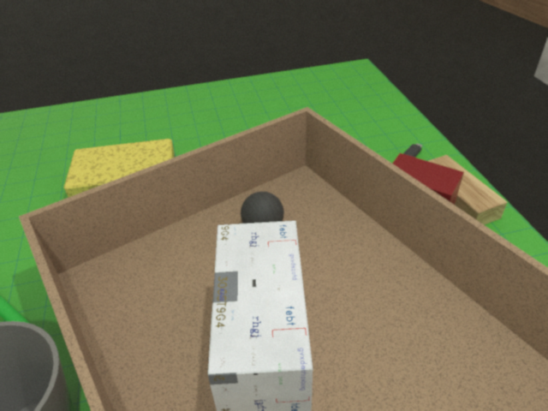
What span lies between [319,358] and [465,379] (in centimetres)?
10.7

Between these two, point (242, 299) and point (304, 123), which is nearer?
point (242, 299)

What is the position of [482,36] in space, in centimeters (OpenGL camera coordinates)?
(134.3, 109.0, -301.5)

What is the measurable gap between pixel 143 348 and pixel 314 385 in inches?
5.46

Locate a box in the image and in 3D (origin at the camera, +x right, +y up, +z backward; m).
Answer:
[259, 321], at (-0.009, -0.075, -0.301)

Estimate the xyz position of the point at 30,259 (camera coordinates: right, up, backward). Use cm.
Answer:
(-23.8, -5.2, -45.7)

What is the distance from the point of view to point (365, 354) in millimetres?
363

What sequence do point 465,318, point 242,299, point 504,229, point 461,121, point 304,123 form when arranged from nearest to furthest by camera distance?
point 242,299, point 465,318, point 504,229, point 304,123, point 461,121

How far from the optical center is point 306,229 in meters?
0.470

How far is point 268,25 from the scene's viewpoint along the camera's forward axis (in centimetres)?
329.5

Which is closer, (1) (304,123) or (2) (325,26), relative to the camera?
(1) (304,123)

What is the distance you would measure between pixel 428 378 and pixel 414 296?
0.076 m

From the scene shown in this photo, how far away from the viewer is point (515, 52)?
2.816 metres

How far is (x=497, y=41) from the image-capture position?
2947 millimetres

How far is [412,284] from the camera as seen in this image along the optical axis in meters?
0.413

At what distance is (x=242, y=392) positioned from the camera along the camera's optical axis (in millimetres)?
290

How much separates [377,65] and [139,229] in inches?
100.45

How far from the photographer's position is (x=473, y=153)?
6.762 ft
